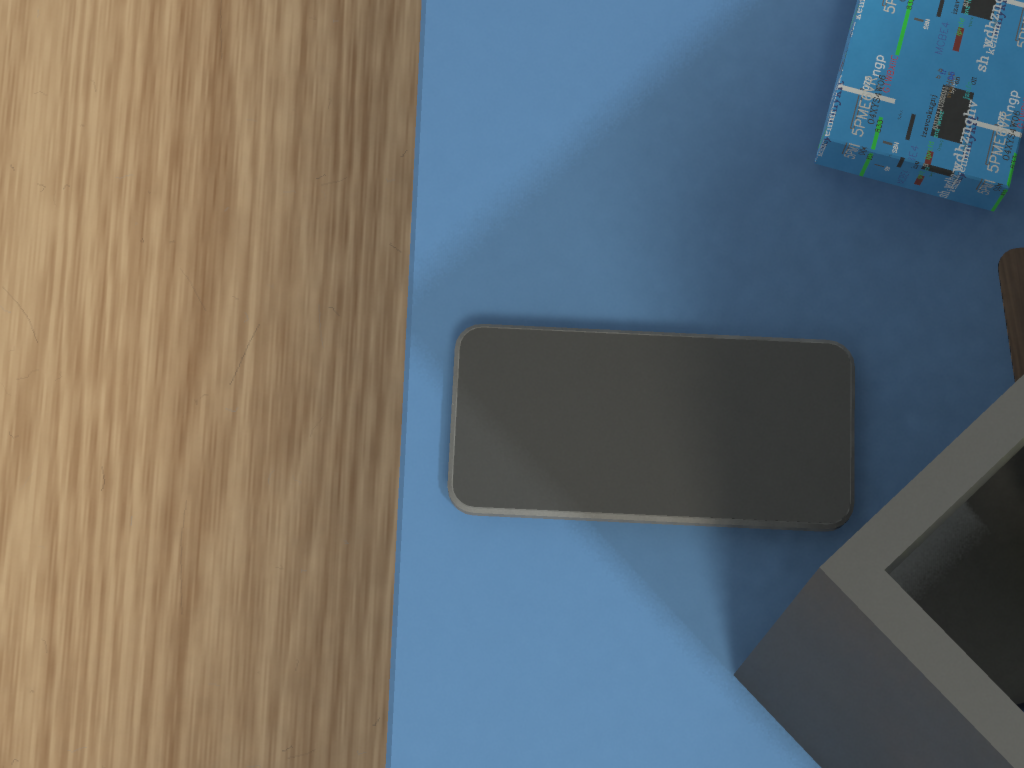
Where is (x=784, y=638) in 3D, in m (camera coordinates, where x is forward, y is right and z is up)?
(0.731, 0.088, -0.082)

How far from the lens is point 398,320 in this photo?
154.5 centimetres

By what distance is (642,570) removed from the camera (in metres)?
0.855

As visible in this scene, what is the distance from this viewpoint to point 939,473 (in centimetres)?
63.9

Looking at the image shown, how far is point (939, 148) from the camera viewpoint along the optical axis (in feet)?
2.860

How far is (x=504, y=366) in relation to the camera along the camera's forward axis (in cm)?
86.7

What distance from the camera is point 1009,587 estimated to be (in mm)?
851

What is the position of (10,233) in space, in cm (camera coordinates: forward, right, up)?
(155.7, -34.6, 10.4)

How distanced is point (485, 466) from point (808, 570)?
12.9 cm

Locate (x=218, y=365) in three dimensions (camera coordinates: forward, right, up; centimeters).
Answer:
(153.5, -20.0, 1.3)

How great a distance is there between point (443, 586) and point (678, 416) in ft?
0.363

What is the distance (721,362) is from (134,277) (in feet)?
2.509

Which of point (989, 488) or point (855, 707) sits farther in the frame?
point (989, 488)

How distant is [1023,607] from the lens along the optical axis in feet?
2.786

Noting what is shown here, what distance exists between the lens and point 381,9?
63.21 inches

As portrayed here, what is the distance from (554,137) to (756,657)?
234 mm

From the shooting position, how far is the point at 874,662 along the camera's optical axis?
0.659 m

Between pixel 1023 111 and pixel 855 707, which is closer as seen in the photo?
pixel 855 707

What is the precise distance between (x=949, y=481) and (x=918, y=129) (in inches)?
10.58

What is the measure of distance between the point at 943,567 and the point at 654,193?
185 mm
